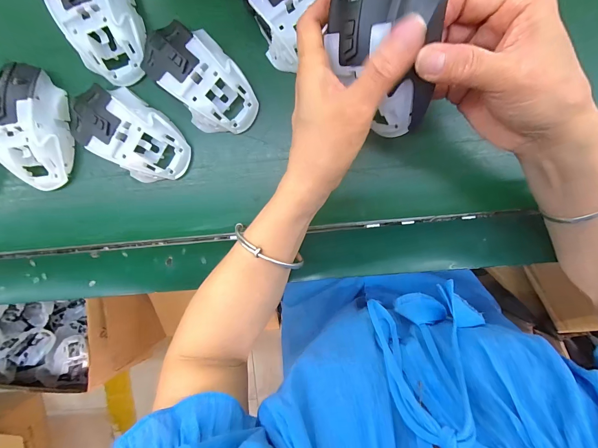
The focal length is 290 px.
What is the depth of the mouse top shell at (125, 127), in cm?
27.2
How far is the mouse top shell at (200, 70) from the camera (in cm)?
26.5
